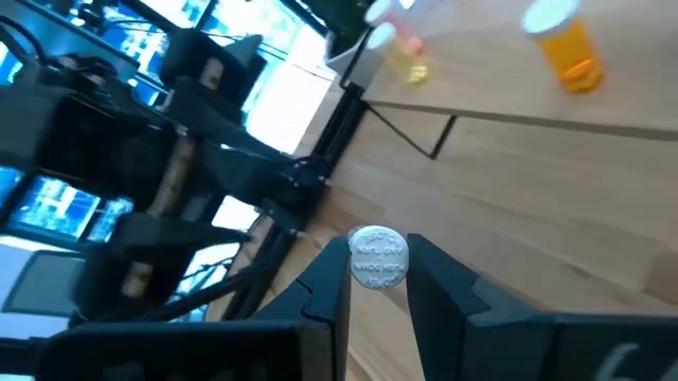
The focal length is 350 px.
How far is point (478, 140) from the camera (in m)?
0.437
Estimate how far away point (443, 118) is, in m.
0.496
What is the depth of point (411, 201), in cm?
47.5
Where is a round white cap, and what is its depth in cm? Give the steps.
Pixel: (379, 249)
Endpoints: (379, 227), (379, 288)
Span in the image = 288 − 227 = 61 px
Actual span ≈ 1.7 cm
Distance = focal length × actual span / span in the image = 350 × 1.7 / 61 = 9.8 cm
